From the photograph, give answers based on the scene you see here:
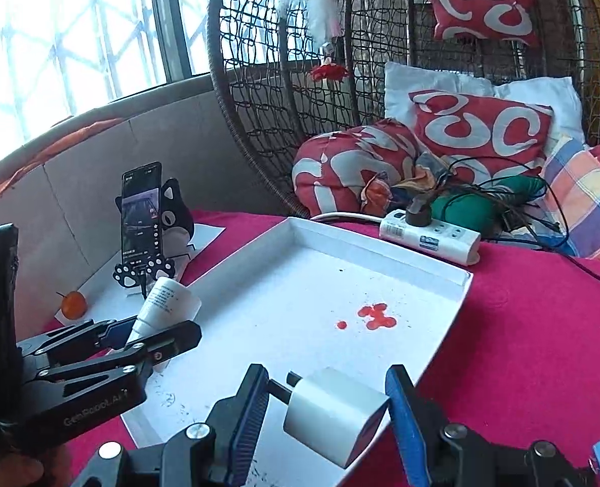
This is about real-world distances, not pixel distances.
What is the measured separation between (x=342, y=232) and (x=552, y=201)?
1.409 feet

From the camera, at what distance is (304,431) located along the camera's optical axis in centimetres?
9.0

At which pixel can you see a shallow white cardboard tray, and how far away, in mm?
(436, 267), 292 mm

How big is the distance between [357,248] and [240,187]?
0.521 meters

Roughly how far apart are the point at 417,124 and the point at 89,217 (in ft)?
2.450

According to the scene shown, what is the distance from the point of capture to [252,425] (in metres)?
0.082

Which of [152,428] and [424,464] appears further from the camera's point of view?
[152,428]

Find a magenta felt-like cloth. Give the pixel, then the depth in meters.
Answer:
[558, 333], 0.217 meters

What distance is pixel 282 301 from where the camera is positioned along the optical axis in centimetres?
33.8

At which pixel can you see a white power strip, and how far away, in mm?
[431,237], 346 mm

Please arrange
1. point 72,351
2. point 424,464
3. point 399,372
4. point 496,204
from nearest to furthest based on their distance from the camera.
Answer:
1. point 424,464
2. point 399,372
3. point 72,351
4. point 496,204

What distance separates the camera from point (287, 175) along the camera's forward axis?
22.72 inches

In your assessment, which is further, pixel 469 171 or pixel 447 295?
pixel 469 171

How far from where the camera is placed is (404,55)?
0.784 meters

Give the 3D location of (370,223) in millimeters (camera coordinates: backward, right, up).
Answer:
(-438, 101, 30)

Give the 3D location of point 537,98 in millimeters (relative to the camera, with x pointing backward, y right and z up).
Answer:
(-578, 603, 416)

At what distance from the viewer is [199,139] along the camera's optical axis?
2.214 ft

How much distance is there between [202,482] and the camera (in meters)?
0.056

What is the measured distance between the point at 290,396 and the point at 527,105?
0.863 m

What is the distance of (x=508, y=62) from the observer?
0.666 metres
